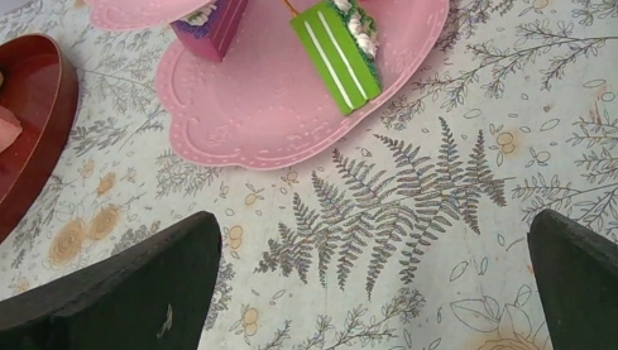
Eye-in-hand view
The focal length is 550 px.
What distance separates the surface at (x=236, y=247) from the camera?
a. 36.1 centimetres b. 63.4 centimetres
a.
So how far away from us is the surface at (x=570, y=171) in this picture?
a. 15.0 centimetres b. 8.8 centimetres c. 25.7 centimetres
c.
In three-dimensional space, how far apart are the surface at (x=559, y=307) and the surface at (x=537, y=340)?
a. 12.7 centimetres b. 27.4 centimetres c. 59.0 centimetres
a.
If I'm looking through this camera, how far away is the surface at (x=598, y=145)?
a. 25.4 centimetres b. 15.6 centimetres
a.
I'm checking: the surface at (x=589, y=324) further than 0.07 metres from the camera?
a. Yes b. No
a.
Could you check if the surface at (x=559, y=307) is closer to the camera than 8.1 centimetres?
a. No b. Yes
a.
